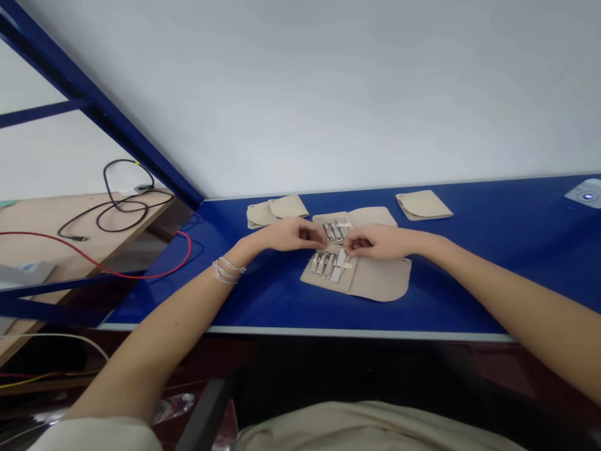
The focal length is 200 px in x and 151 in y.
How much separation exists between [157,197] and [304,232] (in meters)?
0.43

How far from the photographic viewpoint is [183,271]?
1.354 feet

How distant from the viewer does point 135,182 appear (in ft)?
1.82

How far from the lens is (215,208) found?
0.65 metres

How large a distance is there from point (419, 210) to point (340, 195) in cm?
17.9

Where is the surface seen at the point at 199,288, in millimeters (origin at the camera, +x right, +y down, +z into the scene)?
(-135, 113, 276)

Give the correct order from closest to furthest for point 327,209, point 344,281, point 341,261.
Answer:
point 344,281 < point 341,261 < point 327,209

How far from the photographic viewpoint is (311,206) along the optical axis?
45.2 centimetres

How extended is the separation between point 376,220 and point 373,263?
0.413ft

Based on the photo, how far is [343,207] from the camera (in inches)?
16.78

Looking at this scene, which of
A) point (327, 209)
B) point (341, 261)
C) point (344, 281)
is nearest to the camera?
point (344, 281)

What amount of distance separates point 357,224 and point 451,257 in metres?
0.17

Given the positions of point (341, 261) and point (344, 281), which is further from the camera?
point (341, 261)

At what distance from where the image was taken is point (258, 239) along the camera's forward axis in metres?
0.31

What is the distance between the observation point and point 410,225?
1.212ft

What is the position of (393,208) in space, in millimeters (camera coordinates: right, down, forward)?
(196, -47, 401)

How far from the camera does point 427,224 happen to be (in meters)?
0.36

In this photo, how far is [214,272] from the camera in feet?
0.94

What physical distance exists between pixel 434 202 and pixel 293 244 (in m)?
0.31

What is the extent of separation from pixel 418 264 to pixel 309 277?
0.17 metres

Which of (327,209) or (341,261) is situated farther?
(327,209)

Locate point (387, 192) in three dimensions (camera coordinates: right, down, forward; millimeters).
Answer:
(199, -100, 438)
